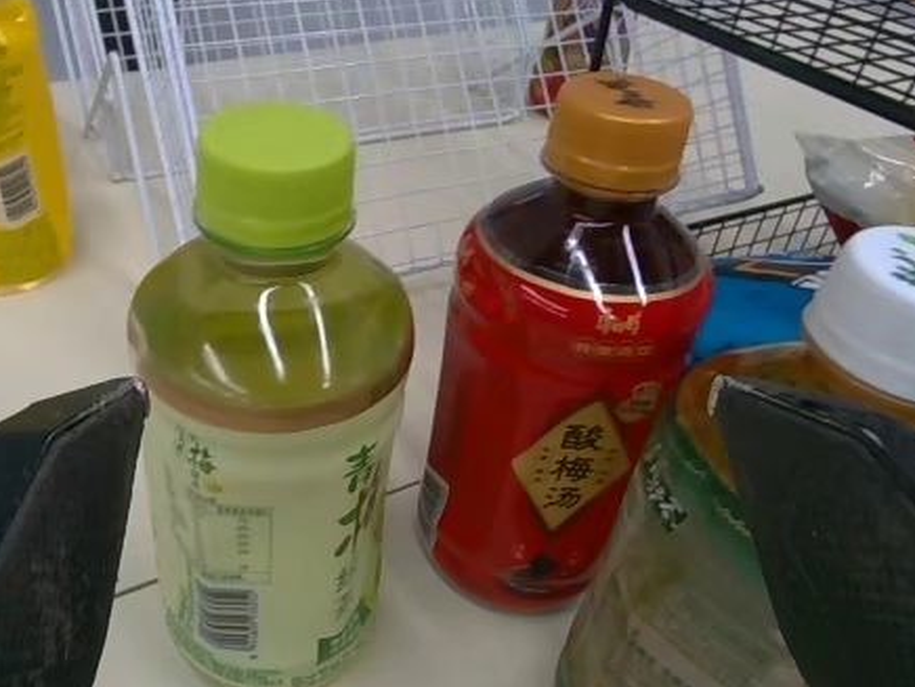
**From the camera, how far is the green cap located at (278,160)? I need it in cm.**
About 14.9 cm.

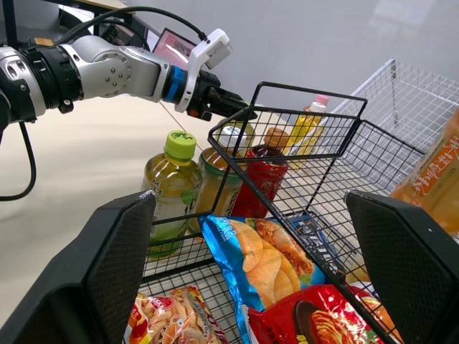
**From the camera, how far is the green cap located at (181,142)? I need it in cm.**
About 26.4 cm.

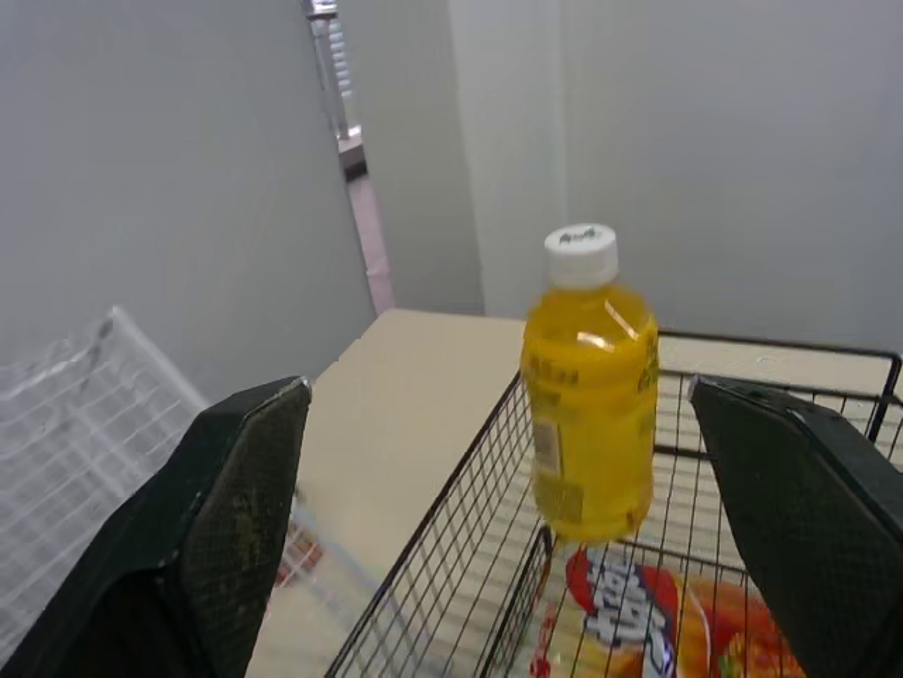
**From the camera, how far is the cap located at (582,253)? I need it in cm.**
About 21.6 cm.

